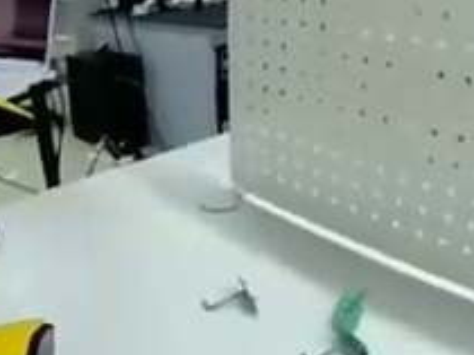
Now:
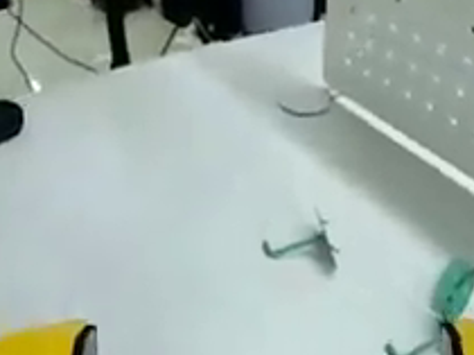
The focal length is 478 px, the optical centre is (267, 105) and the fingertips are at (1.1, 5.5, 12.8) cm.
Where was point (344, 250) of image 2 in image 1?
[261, 299]
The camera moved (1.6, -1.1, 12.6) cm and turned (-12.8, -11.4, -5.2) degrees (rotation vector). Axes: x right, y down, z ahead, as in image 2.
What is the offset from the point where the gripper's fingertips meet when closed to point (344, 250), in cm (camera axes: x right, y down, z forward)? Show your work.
Match in image 1: (261, 299)
Lens distortion: too large to triangulate
Estimated depth: about 30.8 cm
Right of the camera: about 5.1 cm
Down from the camera: about 9.7 cm
Offset = (right, down, depth) - fingertips = (5.1, 9.7, 30.8) - (1.1, 5.5, 12.8) = (4.0, 4.2, 18.0) cm
Between the fingers? no
